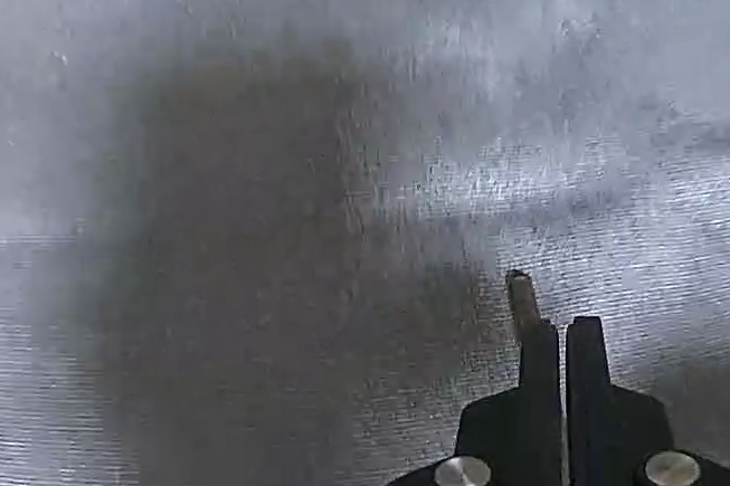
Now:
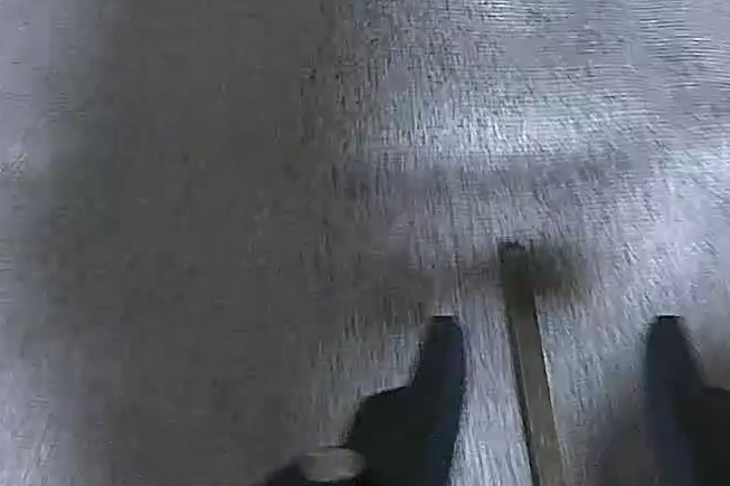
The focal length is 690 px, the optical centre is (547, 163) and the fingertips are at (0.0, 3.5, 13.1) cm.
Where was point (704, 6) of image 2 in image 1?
[674, 59]
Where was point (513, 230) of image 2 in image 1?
[518, 262]
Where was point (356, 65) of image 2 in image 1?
[372, 134]
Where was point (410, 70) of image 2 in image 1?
[419, 136]
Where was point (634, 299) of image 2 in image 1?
[630, 315]
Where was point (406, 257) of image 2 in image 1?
[426, 291]
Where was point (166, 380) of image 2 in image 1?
[216, 409]
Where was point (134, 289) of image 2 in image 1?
[185, 333]
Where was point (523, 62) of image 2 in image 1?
[515, 120]
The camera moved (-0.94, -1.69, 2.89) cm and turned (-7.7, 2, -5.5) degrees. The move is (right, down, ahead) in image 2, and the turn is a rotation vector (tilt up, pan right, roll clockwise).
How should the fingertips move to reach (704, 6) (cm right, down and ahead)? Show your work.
In image 1: (674, 59)
Lens distortion: too large to triangulate
Depth by eye ~ 23.5 cm
Right of the camera ~ 5.6 cm
Down from the camera ~ -5.6 cm
Offset = (right, down, depth) - fingertips = (5.6, -5.6, 23.5) - (0.0, 3.5, 13.1) = (5.6, -9.1, 10.4) cm
Would closing now pinch that exact spot? no
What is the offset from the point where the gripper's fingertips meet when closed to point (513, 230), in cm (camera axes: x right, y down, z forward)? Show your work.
In image 1: (518, 262)
Lens distortion: small
Without the rotation = (518, 262) rotated by (7.7, -2, 5.5) degrees = (489, 164)
Disparity in y = 164 - 230 = -66 px
Pixels from centre = 164 - 163 = 1 px
Depth = (focal length * move down - pixels from centre * move ahead) / disparity = (690 * (-1.69) - 1 * 2.89) / (-66) = (-1166.1 - 2.89) / (-66) = -1168.99 / (-66) = 17.7 cm
Right of the camera = (x - centre x) * depth / focal length = (513 - 547) * 17.7 / 690 = -0.9 cm
Down from the camera = (y - centre y) * depth / focal length = (230 - 163) * 17.7 / 690 = 1.7 cm
Offset = (right, down, depth) - fingertips = (-0.9, 1.7, 17.7) - (0.0, 3.5, 13.1) = (-0.9, -1.8, 4.6) cm
Would closing now pinch that exact spot? no
